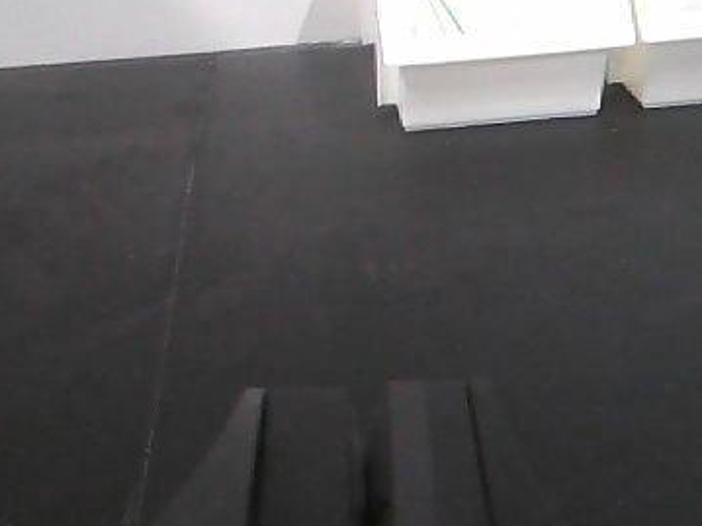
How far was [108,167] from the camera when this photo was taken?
61.0cm

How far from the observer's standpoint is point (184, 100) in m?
0.70

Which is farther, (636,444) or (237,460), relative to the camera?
(636,444)

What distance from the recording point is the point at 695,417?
37.2cm

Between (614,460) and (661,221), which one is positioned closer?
(614,460)

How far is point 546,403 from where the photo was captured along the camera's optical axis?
384 millimetres

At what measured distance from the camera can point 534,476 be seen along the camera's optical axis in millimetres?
353

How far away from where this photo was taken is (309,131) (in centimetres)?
63.6

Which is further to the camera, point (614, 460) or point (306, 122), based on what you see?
point (306, 122)

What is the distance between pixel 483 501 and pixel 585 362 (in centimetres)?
32.7

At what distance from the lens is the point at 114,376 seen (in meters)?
0.42

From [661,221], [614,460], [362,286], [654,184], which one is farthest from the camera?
[654,184]

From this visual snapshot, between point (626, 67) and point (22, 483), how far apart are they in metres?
0.46

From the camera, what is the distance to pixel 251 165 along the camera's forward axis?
599mm

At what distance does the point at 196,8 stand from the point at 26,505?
1.715 ft

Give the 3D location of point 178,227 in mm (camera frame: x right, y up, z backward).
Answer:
(-95, 20, -533)

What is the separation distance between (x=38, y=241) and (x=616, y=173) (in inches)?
12.90

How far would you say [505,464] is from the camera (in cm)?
9.6

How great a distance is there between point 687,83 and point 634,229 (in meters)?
0.17

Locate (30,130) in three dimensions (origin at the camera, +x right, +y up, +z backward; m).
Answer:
(-0.224, 0.093, -0.672)

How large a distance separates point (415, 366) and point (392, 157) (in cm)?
21.2

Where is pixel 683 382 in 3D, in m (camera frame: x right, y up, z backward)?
(0.134, -0.048, -0.390)

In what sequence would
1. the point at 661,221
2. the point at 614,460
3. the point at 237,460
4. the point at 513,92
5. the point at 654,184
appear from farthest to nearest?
1. the point at 513,92
2. the point at 654,184
3. the point at 661,221
4. the point at 614,460
5. the point at 237,460
